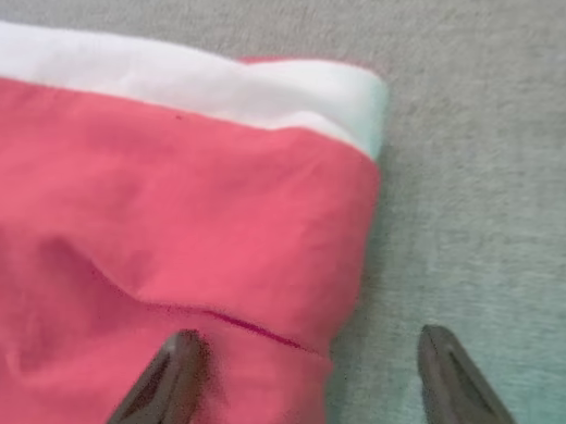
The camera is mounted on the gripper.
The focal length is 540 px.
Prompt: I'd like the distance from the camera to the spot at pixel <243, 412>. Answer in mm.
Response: Approximately 95 millimetres

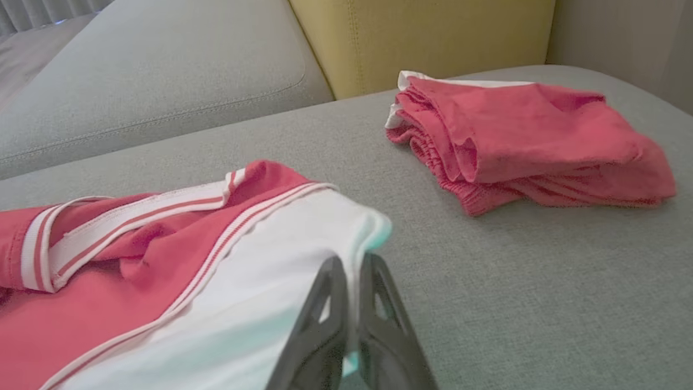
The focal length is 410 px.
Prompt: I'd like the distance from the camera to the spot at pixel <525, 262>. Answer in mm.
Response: Approximately 242 millimetres

